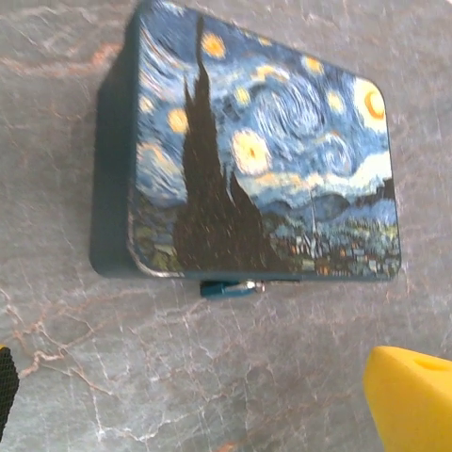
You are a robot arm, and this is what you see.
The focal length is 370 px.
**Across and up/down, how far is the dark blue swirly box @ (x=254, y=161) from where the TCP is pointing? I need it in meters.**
About 0.03 m to the right and 0.02 m up.

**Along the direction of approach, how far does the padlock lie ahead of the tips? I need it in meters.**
About 0.11 m, forward only.

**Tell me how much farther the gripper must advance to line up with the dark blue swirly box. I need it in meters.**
Approx. 0.11 m.

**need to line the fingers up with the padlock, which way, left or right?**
Right.

